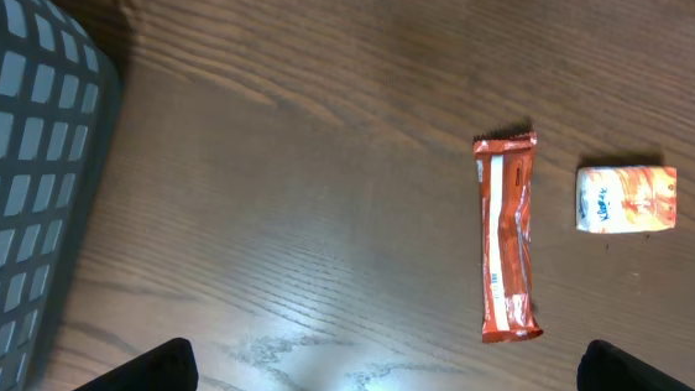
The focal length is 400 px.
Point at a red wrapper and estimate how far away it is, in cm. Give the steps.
Pixel: (505, 156)
Endpoints: (505, 139), (511, 340)
Apparent size = √((511 - 505)² + (340 - 139)²) = 201 px
True size ≈ 17.8 cm
Depth = focal length × true size / apparent size = 400 × 17.8 / 201 = 35.4 cm
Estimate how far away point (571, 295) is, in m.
0.366
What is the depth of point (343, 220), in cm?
35.5
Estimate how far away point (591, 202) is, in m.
0.332
